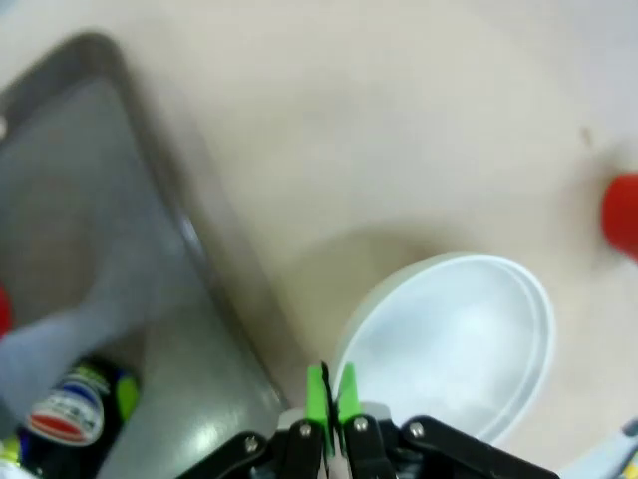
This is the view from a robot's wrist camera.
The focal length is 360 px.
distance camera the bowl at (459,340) ~16.6 centimetres.
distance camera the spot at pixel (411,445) ~8.4 centimetres.
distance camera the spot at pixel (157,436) ~21.1 centimetres.
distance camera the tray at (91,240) ~16.9 centimetres.
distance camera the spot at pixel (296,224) ~18.7 centimetres.
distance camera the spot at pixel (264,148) ~17.3 centimetres.
